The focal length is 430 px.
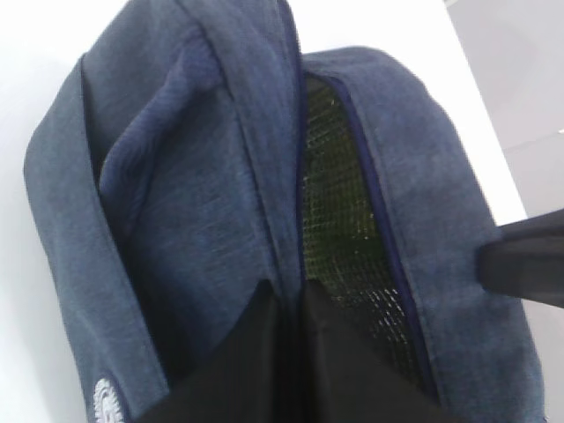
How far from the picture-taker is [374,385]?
0.232 ft

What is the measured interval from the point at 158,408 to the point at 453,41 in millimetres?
717

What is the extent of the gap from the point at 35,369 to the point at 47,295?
0.04 meters

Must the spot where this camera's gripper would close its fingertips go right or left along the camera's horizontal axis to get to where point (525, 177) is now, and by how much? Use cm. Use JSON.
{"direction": "right", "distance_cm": 42.6}

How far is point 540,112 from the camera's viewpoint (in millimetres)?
765

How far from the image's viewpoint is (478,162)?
62.8 centimetres

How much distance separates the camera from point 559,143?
31.00 inches

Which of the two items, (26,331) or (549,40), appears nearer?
(26,331)

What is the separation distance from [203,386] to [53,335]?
21.4 cm

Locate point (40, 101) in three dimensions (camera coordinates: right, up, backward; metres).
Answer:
(-0.152, 0.060, -0.277)

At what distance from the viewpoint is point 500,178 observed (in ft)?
2.16

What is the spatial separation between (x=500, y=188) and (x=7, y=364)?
25.15 inches

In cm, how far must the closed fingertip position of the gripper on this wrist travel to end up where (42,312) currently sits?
19.0

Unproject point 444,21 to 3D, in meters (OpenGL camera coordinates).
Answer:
(0.247, 0.267, -0.664)

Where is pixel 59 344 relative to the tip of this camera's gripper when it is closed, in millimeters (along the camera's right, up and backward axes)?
(-128, -47, -127)

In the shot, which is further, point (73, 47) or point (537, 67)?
point (537, 67)

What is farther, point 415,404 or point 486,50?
point 486,50

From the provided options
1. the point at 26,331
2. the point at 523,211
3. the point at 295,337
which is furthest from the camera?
the point at 523,211

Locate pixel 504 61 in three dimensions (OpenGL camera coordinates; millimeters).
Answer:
(387, 237, -761)

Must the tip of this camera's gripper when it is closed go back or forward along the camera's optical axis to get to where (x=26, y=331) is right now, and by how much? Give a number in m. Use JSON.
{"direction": "forward", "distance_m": 0.120}

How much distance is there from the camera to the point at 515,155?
2.523 ft

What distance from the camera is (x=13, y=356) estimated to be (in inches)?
9.17

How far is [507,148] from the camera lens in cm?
78.1

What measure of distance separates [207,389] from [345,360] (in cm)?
2.5

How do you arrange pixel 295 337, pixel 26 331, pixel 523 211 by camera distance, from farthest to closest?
pixel 523 211 → pixel 26 331 → pixel 295 337

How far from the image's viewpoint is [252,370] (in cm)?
7.6

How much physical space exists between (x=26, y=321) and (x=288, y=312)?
0.20m
